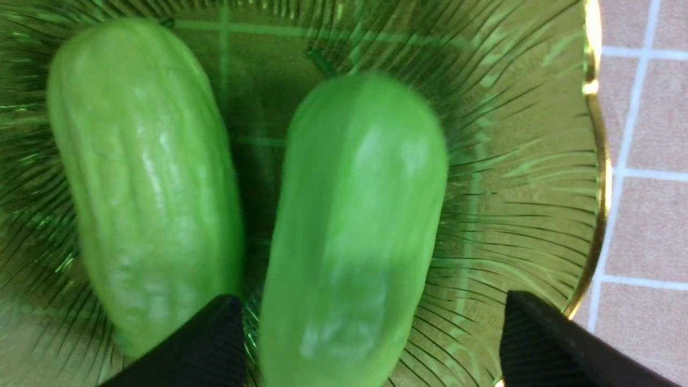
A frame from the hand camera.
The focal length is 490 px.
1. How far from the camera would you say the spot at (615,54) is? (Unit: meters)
Estimated at 0.165 m.
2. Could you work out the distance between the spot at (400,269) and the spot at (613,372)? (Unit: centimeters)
Looks like 7.1 cm.
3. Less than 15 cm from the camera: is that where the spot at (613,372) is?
Yes
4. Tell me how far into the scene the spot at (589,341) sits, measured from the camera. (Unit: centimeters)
Around 8.9 cm.
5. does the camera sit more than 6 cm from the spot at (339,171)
Yes
